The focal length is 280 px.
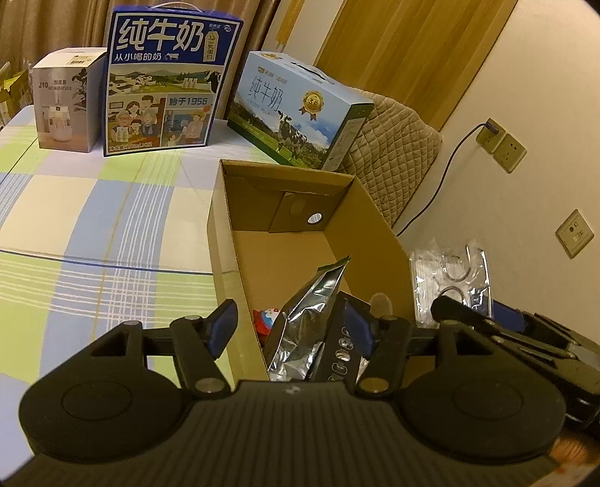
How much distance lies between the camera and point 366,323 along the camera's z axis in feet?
0.33

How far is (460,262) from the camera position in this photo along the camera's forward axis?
0.651ft

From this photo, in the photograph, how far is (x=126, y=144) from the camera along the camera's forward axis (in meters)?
0.44

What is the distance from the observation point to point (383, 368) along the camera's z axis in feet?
0.22

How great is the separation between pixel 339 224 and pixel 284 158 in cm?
22.1

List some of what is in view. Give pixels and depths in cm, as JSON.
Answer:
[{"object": "open brown cardboard box", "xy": [379, 221], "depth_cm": 38.1}]

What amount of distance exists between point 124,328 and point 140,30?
44.9 cm

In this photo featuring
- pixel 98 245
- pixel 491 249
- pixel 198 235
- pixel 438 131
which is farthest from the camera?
pixel 438 131

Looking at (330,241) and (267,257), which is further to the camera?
(330,241)

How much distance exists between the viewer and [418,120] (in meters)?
0.73

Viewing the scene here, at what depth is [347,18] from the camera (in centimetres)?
50.7

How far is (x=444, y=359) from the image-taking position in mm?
66

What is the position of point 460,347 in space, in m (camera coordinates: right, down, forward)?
(0.059, 0.039, 0.080)

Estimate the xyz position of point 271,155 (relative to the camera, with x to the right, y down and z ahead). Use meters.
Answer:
(-0.048, -0.185, 0.613)

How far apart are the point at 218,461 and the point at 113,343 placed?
0.06 metres

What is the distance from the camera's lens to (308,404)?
0.179 ft

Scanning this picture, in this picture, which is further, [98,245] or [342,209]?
[342,209]

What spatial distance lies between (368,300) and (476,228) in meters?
0.54
